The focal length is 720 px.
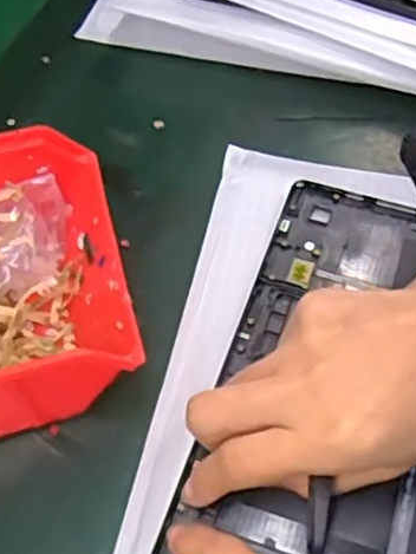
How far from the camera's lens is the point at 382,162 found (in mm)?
392

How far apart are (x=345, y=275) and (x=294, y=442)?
0.118 metres

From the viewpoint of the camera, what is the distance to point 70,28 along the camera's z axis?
462 mm

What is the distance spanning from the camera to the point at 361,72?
401 millimetres

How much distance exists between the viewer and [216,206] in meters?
0.378

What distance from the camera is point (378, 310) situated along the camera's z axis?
280 mm

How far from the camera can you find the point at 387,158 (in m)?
0.393

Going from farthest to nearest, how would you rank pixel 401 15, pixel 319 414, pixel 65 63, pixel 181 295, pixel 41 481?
1. pixel 65 63
2. pixel 401 15
3. pixel 181 295
4. pixel 41 481
5. pixel 319 414

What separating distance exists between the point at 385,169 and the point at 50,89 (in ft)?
0.668

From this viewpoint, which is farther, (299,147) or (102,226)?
(299,147)

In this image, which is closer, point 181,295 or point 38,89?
point 181,295

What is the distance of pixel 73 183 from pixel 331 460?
18.6 centimetres

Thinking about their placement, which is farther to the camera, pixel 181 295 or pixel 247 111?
pixel 247 111

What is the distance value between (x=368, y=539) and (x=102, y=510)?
0.110m

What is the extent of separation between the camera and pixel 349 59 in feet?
1.312

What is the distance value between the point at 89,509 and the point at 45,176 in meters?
0.154

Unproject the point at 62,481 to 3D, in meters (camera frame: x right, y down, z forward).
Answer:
(-0.062, 0.087, 0.317)

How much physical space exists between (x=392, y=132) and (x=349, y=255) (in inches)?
3.51

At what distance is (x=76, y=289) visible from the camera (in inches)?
13.80

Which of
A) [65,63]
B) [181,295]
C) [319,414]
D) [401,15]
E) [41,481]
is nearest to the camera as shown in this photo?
[319,414]

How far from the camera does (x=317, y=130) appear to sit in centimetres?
41.0

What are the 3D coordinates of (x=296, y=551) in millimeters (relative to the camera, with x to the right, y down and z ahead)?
(35, 109, 293)

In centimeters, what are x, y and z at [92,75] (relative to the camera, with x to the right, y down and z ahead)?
(-7.0, -12.4, 43.9)
